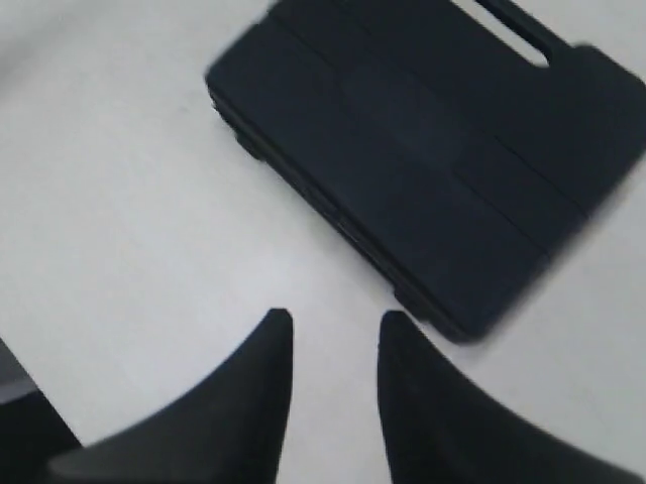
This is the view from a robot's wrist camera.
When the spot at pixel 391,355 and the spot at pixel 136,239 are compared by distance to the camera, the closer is the spot at pixel 391,355.
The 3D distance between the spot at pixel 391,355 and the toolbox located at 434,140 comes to 284 mm.
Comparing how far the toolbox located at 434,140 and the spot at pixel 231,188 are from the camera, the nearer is the toolbox located at 434,140.
